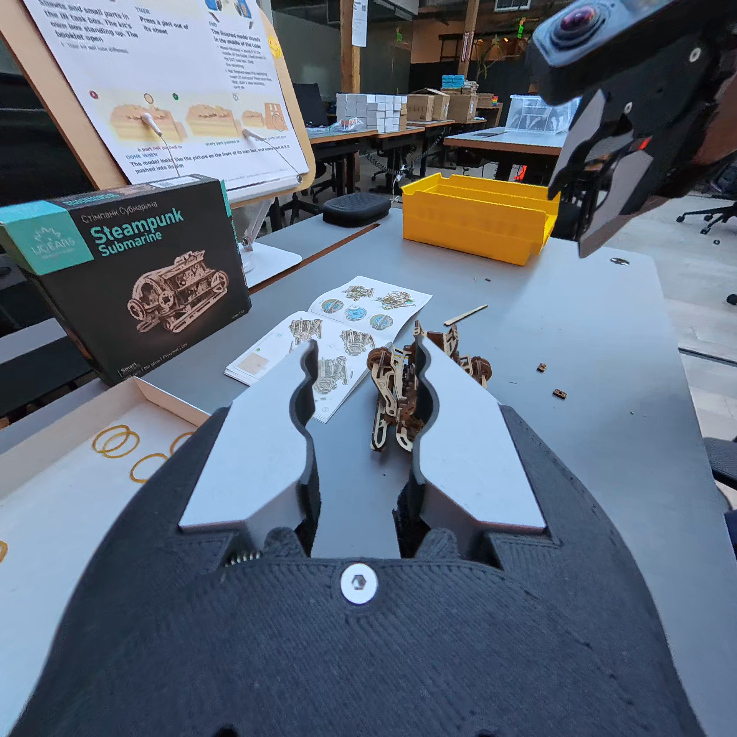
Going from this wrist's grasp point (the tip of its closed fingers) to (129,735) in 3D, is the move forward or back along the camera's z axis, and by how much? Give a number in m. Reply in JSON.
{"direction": "back", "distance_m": 0.116}

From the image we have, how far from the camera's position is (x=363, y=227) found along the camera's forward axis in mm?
761

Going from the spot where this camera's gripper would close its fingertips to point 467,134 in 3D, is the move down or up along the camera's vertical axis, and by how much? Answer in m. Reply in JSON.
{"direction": "up", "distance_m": 1.334}

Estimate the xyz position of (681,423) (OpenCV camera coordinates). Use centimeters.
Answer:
(32.2, 5.7, 31.8)

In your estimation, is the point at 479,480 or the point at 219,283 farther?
the point at 219,283

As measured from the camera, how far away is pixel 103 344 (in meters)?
0.300

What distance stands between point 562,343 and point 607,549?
42.6cm

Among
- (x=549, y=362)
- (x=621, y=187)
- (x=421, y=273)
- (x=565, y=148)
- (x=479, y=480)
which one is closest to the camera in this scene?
(x=479, y=480)

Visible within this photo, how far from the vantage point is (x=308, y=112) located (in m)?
3.345

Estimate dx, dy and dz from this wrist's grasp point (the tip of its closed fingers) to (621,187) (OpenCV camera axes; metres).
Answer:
(0.195, -0.124, 0.085)

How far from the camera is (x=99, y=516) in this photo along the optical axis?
23.4 centimetres

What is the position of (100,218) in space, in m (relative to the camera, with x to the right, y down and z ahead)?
(-0.227, -0.127, 0.262)

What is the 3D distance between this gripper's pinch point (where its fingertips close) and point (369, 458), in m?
0.158

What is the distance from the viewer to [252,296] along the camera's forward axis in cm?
48.9

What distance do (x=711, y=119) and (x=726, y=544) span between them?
0.298 meters

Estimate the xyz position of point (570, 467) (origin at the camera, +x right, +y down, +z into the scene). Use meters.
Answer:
(0.181, 0.089, 0.277)

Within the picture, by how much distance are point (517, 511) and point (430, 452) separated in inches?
0.87

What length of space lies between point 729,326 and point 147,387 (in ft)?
9.334

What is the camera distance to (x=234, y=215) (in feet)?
5.185

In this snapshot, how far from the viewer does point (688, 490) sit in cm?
26.4

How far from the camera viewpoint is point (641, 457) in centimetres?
28.7

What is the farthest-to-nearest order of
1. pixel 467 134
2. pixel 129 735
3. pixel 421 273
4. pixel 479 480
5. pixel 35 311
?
pixel 467 134 → pixel 35 311 → pixel 421 273 → pixel 479 480 → pixel 129 735

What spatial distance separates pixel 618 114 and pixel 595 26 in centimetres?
10.4

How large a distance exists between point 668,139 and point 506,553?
0.287m

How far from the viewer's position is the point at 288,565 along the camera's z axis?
0.052 m

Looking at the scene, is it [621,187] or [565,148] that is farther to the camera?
[565,148]

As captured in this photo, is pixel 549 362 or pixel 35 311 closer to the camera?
pixel 549 362
